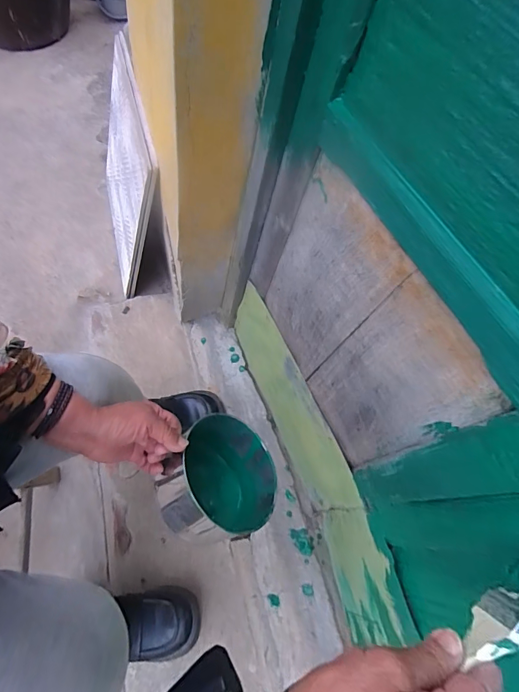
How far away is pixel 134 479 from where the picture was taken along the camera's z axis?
88.3 cm

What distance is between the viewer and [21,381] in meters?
0.386

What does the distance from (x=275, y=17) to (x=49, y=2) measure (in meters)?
1.451

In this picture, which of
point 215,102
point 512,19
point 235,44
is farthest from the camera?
point 215,102

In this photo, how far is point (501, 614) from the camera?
0.354 metres

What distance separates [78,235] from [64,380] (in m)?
0.803

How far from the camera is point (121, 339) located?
982mm

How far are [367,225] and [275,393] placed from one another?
505 mm

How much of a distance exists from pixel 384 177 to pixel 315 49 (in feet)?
0.492

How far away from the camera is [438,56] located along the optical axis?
0.264 metres

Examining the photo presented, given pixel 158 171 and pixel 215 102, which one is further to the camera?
pixel 158 171

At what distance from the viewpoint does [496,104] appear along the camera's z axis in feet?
0.801

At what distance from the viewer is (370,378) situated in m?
0.513

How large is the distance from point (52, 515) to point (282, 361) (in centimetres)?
61.1

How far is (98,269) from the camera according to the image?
106.2cm

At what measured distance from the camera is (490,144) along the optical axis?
26.0 centimetres

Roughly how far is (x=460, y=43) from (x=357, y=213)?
17.4cm

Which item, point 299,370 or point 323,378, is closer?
point 323,378

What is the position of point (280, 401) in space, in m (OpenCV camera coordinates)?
(0.030, 0.098, 0.840)

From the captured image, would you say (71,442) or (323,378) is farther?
(323,378)

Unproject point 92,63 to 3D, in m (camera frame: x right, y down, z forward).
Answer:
(-0.669, -1.139, 1.295)

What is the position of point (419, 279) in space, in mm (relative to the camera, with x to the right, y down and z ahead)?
(136, -64, 372)

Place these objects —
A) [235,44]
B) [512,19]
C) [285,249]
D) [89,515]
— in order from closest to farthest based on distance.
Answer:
[512,19] → [235,44] → [285,249] → [89,515]
